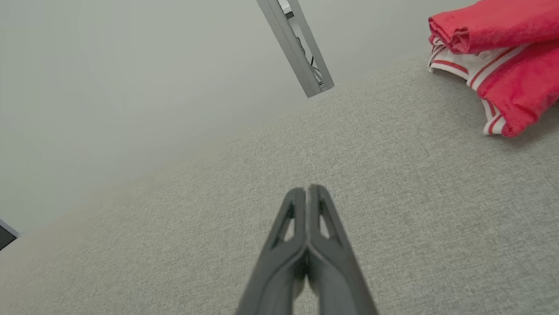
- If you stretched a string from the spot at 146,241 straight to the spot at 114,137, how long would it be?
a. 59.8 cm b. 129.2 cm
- a. 59.8 cm
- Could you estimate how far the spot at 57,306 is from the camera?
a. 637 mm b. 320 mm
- b. 320 mm
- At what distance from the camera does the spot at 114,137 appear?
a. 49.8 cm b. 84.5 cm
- b. 84.5 cm
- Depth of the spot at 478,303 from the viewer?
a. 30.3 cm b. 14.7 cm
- b. 14.7 cm
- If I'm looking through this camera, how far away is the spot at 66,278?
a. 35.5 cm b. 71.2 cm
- a. 35.5 cm
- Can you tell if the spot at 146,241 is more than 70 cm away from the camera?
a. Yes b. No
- b. No
